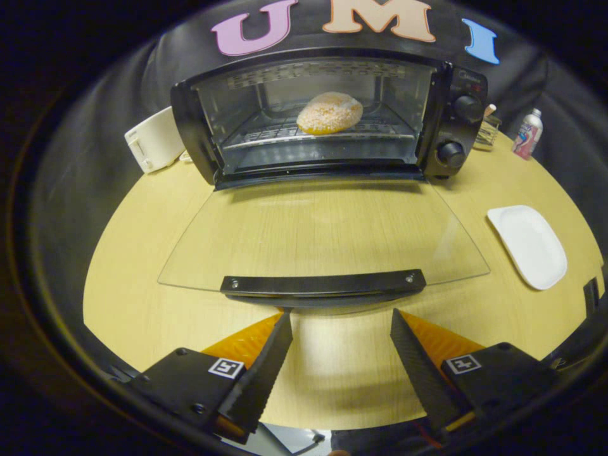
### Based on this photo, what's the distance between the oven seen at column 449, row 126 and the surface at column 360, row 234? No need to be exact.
171 millimeters.

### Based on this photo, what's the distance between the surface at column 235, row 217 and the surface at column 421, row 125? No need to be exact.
250 millimeters.

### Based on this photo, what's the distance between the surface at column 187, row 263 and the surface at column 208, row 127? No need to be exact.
182 millimeters.

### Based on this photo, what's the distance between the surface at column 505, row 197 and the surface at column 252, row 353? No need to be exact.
390 millimeters.

